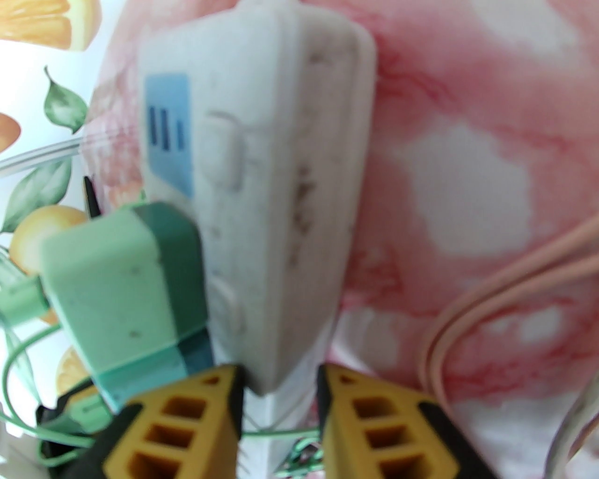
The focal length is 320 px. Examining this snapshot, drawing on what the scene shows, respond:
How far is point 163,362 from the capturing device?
8.6 cm

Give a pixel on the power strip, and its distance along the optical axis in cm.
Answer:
[290, 187], 5.6 cm

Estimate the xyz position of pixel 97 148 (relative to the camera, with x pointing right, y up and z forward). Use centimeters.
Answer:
(-23.6, 10.3, 34.2)

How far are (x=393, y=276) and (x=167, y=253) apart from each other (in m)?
0.057

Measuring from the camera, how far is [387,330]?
82 millimetres

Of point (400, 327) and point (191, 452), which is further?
point (400, 327)

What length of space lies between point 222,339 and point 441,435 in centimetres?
6.8

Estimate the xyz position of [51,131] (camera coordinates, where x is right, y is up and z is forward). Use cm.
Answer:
(-44.1, 18.5, 45.0)

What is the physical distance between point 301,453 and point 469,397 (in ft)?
0.362

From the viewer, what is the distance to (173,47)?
67mm

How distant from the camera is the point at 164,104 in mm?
77

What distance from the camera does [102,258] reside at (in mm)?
63

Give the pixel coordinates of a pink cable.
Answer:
[491, 299]

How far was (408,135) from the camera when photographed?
0.204 feet

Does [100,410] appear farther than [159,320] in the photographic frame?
Yes

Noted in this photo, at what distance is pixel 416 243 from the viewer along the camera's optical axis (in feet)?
0.225

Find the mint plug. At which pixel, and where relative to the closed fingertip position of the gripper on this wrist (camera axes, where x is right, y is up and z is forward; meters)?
[117, 299], offset (-0.042, 0.031, -0.022)

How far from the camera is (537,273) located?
4.6 centimetres

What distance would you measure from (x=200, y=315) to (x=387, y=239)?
0.057m

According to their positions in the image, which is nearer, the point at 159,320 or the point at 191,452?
the point at 191,452
